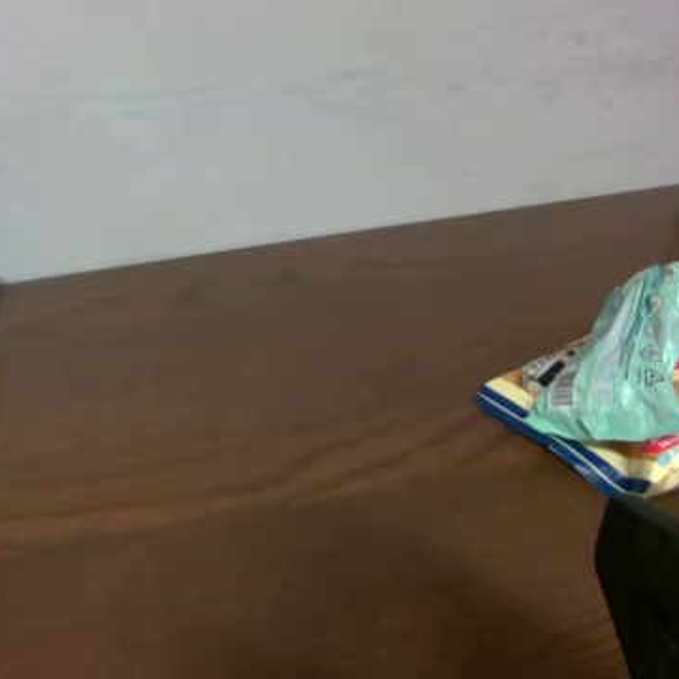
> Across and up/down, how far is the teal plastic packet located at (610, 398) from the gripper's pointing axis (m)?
0.160 right, then 0.077 down
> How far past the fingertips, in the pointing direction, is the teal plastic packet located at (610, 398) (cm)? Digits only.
18.3
